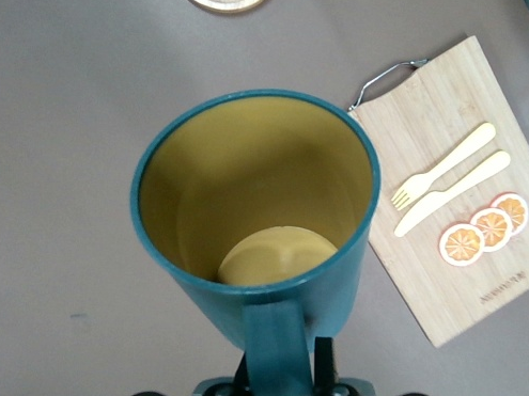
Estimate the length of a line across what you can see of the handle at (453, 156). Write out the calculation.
Physical size ≈ 9.8 cm
Endpoints: (432, 174), (493, 126)
Size in the image = √((493 - 432)² + (174 - 126)²) = 78 px
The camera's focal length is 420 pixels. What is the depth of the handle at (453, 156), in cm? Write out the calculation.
Distance = focal length · physical size / size in the image = 420 · 9.8 / 78 = 52.8 cm
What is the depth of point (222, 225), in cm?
20.5
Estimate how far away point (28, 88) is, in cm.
46.6
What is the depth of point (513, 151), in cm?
52.7
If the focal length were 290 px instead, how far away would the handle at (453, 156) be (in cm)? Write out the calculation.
Distance = focal length · physical size / size in the image = 290 · 9.8 / 78 = 36.4 cm
